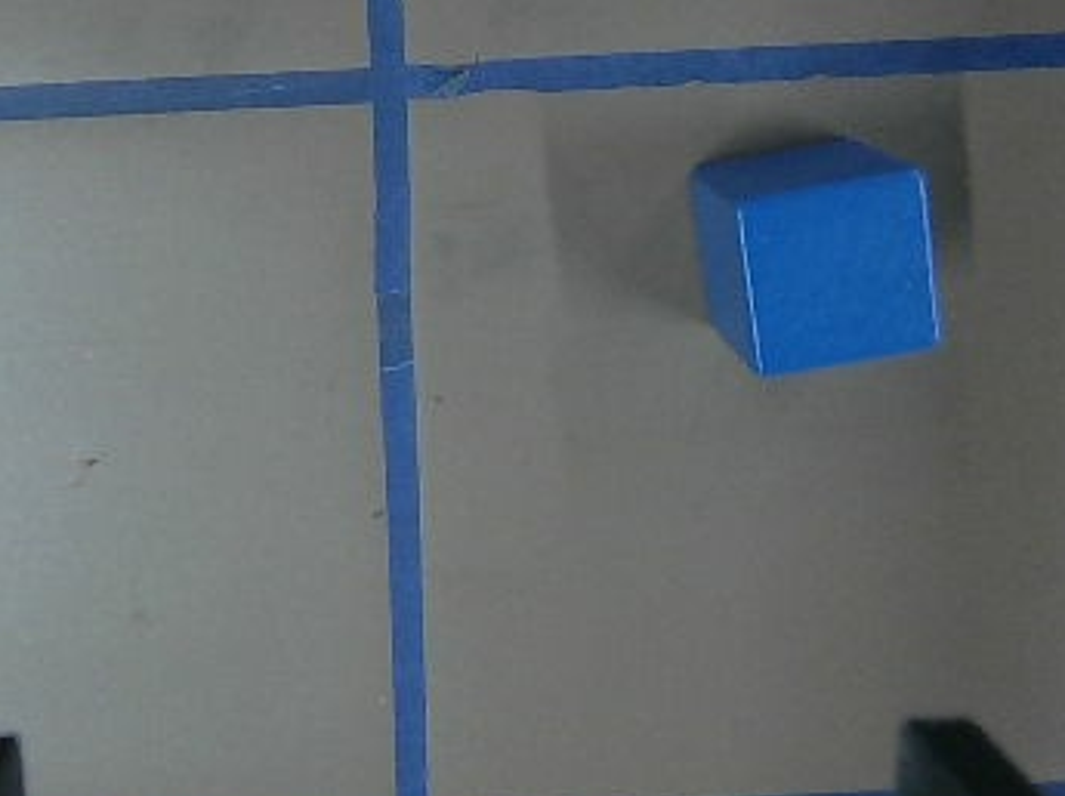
From the lens, the blue block is about 36.6 cm away.
The real-world width of the blue block is close to 6.1 cm.
